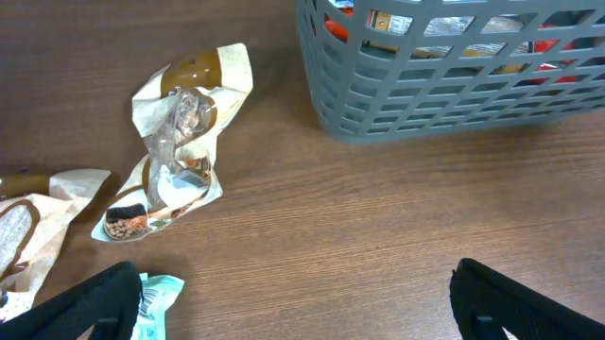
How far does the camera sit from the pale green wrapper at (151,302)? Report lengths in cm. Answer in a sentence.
The pale green wrapper at (151,302) lies at roughly 25.0 cm from the camera.

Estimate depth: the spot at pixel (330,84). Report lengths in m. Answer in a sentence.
The z-distance from the camera to the spot at pixel (330,84) is 0.249 m.

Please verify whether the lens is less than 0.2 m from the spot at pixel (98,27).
no

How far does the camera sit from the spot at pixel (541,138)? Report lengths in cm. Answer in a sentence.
The camera sees the spot at pixel (541,138) at a depth of 36.9 cm.

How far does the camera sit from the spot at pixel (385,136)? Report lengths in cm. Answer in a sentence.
The camera sees the spot at pixel (385,136) at a depth of 32.8 cm.

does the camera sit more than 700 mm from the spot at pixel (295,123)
no

